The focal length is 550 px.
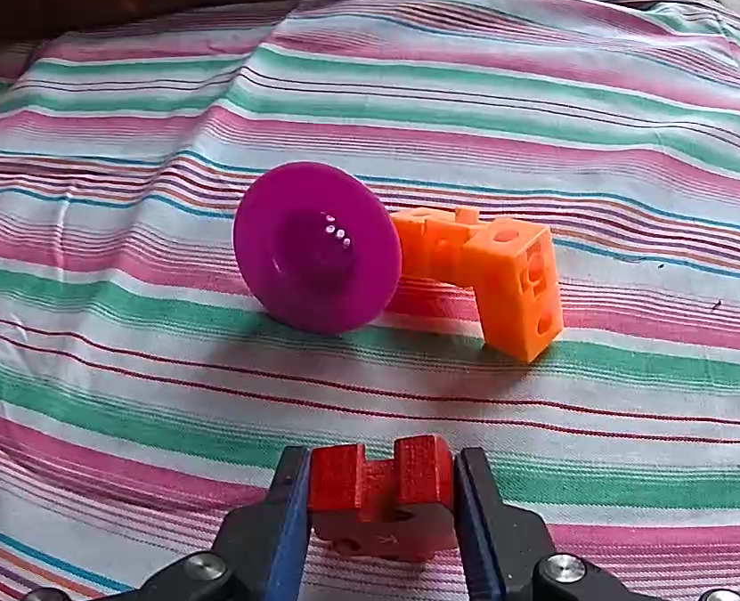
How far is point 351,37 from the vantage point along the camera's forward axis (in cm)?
30.5

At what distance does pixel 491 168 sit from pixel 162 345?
155mm

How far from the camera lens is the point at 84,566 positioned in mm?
129

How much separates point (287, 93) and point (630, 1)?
30.9 centimetres

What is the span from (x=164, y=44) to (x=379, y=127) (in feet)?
0.62

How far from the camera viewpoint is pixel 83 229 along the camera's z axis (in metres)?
0.22

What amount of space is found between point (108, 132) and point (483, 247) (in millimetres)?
222

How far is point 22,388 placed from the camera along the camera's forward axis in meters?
0.17

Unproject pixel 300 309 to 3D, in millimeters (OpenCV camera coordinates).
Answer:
(-22, 3, 176)

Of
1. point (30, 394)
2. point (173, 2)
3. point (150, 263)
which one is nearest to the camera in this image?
point (30, 394)

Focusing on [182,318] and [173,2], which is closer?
[182,318]

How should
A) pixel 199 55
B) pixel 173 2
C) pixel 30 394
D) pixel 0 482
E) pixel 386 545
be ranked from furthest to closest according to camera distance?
pixel 173 2 > pixel 199 55 > pixel 30 394 > pixel 0 482 > pixel 386 545

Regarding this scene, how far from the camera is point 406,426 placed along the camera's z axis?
0.16m

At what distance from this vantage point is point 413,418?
0.16 metres

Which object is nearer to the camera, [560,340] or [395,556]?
[395,556]

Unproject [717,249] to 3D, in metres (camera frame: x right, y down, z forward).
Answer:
(0.148, -0.023, 0.200)

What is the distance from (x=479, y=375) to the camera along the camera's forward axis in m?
0.17

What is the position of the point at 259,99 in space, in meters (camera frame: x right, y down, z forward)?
(-0.058, -0.106, 0.271)

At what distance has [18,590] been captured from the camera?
12.2cm

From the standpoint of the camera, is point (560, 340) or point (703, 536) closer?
point (703, 536)

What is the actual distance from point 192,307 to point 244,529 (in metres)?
0.12

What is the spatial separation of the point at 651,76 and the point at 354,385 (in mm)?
270

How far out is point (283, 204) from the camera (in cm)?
16.2
